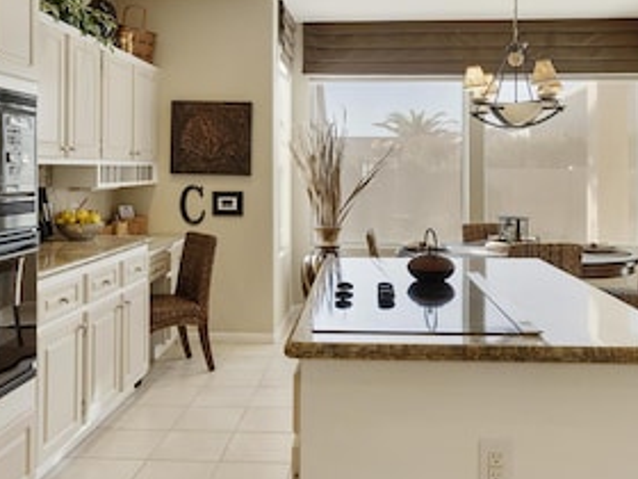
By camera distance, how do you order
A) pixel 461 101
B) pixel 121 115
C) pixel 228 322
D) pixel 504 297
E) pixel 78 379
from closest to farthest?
1. pixel 504 297
2. pixel 78 379
3. pixel 121 115
4. pixel 228 322
5. pixel 461 101

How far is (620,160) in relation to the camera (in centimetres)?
606

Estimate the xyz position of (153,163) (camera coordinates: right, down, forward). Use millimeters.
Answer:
(-1268, -599, 5048)

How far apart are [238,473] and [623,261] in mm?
2854

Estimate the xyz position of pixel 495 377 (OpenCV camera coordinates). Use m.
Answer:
(0.42, 0.32, 1.54)

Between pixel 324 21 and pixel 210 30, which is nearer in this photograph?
pixel 210 30

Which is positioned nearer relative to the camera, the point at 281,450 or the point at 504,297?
the point at 504,297

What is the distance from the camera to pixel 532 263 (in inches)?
114

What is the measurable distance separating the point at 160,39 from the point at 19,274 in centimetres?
314

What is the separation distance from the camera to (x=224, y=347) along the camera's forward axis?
5034mm

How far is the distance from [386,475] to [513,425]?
0.32 m

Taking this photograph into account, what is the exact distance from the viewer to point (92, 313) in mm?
3200

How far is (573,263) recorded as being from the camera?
398cm

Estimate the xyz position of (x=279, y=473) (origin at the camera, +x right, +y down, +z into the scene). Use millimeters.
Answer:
(-173, 1033, 2976)

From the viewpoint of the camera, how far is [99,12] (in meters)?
3.86

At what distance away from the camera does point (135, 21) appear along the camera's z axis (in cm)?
498

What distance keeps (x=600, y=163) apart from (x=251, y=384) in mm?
4001

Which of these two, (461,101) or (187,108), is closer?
(187,108)

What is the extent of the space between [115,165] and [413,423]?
10.6 ft

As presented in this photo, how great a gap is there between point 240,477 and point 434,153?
160 inches

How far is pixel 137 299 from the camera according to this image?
3801 millimetres

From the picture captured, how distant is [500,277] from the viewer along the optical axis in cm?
251

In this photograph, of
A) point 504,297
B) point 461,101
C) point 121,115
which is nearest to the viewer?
point 504,297
